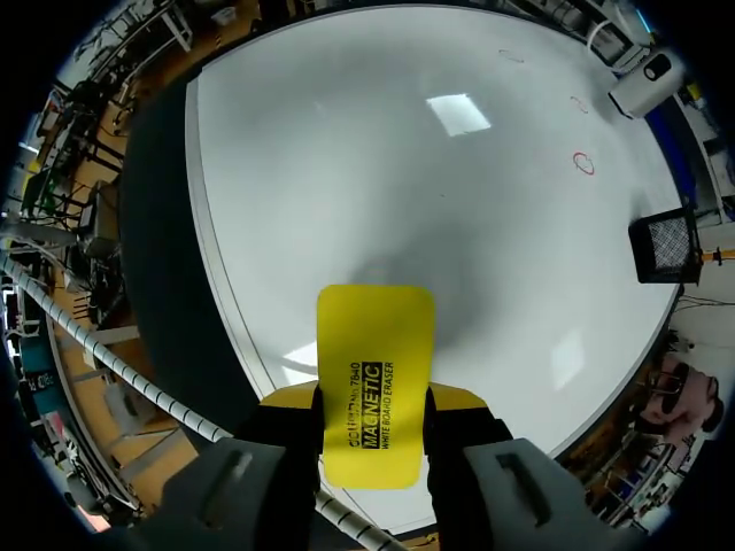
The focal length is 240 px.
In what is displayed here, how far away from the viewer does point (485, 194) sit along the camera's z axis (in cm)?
15.4

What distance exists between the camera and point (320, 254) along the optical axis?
15.1cm

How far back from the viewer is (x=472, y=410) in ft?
0.25

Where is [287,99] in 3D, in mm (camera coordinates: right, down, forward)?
(-74, -156, 155)

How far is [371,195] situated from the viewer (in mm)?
153

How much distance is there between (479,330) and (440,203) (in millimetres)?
90

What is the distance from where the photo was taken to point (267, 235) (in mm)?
151

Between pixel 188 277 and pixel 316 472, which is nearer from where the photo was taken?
pixel 316 472

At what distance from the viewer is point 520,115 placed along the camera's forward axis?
158 mm

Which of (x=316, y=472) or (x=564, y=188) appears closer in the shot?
(x=316, y=472)

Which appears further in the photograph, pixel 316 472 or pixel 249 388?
pixel 249 388

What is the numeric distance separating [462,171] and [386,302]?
0.12 metres

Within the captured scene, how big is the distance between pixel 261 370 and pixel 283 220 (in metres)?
0.10

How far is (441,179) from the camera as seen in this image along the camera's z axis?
0.505 feet

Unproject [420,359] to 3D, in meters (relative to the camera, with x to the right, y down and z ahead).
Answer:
(0.019, 0.031, 0.090)

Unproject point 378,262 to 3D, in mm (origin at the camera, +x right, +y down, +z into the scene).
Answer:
(3, -12, 152)

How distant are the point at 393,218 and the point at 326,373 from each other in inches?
4.11

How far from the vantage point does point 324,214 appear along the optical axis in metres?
0.15

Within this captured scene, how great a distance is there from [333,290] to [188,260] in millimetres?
144

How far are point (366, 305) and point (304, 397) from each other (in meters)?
0.04

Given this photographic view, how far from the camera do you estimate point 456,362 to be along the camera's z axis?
0.15 meters
